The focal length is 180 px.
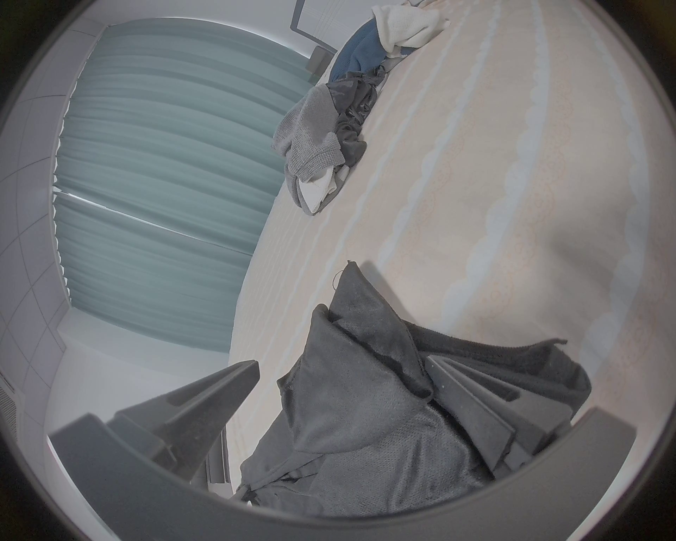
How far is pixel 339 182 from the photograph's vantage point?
0.268 meters

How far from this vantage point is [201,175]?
1.093 m

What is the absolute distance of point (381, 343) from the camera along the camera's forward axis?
4.48 inches

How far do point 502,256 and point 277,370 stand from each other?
343 mm

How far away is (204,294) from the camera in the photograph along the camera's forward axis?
1643 mm

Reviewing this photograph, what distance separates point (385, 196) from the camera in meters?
0.177

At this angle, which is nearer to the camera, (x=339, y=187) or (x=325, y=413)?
(x=325, y=413)

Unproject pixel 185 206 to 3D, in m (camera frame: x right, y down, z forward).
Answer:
(-1.230, -0.515, 1.164)

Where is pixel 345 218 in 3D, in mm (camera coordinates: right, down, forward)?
(11, -68, 232)

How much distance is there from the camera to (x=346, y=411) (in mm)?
111

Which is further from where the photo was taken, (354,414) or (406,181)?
(406,181)

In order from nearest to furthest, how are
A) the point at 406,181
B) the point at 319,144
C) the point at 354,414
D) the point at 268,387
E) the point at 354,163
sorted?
the point at 354,414
the point at 406,181
the point at 319,144
the point at 354,163
the point at 268,387

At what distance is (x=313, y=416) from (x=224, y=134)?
5.333 feet

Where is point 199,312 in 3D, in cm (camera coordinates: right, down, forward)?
(-155.6, 46.5, 172.6)

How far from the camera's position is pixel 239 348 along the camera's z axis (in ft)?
2.421

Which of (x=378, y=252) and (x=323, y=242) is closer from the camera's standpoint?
(x=378, y=252)

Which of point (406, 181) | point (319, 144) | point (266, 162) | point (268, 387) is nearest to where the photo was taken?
point (406, 181)

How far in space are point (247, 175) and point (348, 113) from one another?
50.32 inches

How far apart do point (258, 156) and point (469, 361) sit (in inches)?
62.37

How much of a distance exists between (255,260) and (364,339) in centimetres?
107.5

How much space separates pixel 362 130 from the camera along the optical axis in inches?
10.87

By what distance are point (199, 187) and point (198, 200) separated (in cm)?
10.6

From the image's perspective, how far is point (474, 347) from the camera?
0.077m
